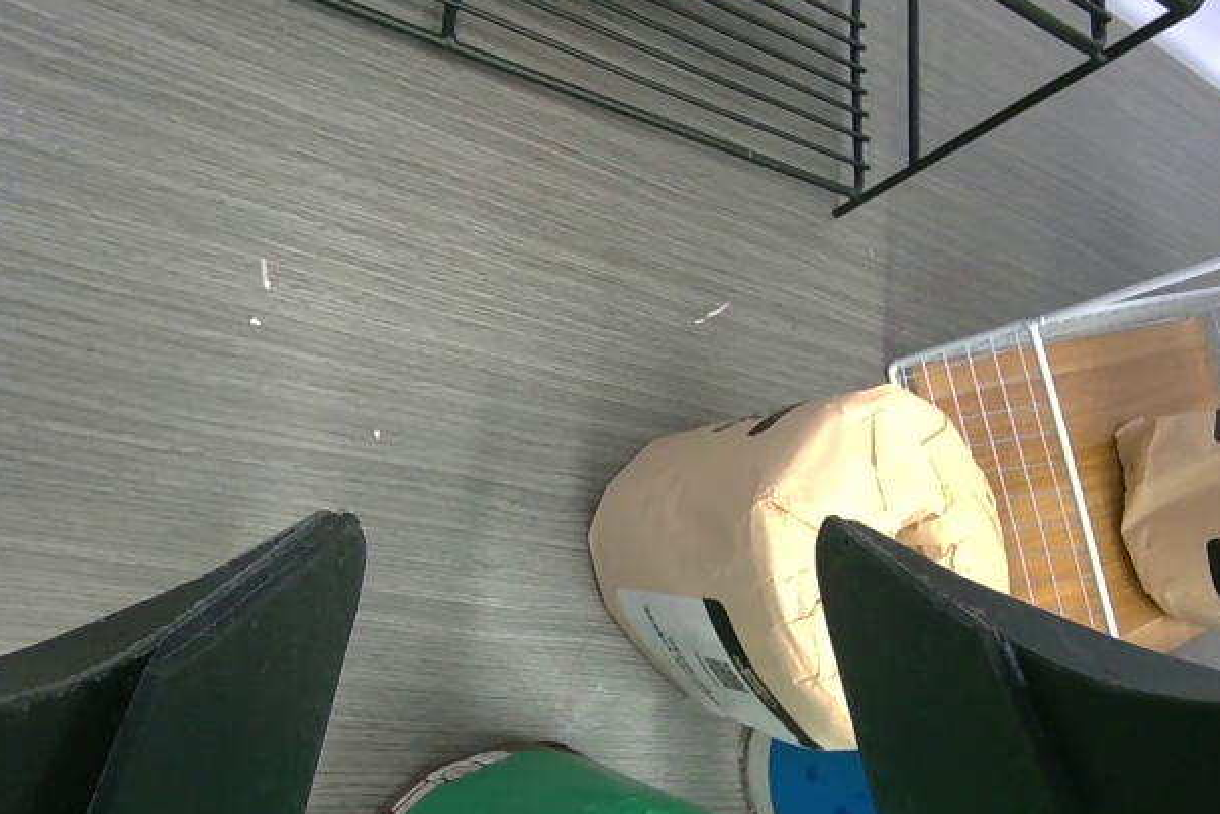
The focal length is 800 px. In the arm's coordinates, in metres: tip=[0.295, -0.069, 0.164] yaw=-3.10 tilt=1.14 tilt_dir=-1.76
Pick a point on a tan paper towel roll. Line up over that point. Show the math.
Tan paper towel roll: at (705, 530)
Going straight down, the gripper lands at: (402, 566)
Gap right in the image ≈ 0.071 m
Gap up in the image ≈ 0.009 m
Image right, in the arm's axes = (cos(yaw), sin(yaw)) = (cos(-3.10), sin(-3.10)) = (-0.999, -0.042)
Image up, in the arm's axes = (-sin(yaw), cos(yaw)) = (0.042, -0.999)
Move = gap right * image right + gap up * image up = 0.071 * (-0.999, -0.042) + 0.009 * (0.042, -0.999) = (-0.071, -0.012) m
Target = tip + move = (0.295, -0.069) + (-0.071, -0.012) = (0.224, -0.081) m
Distance to move = sqrt((-0.071)^2 + (-0.012)^2) = 0.072 m
Lined up to begin with (within 0.02 m)? 0.072 >= 0.02, so no
